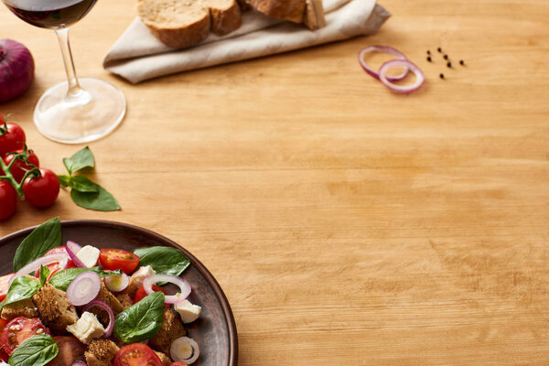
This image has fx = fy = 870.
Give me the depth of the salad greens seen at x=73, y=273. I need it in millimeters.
About 604 millimeters.
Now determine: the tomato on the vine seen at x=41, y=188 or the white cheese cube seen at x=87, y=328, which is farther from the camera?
The tomato on the vine is deeper.
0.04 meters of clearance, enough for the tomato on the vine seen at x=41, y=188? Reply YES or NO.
YES
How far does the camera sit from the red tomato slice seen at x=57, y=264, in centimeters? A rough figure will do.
64 centimeters or so.
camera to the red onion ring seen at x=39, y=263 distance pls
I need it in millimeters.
Approximately 632 millimeters.
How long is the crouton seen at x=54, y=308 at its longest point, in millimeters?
around 34 millimeters
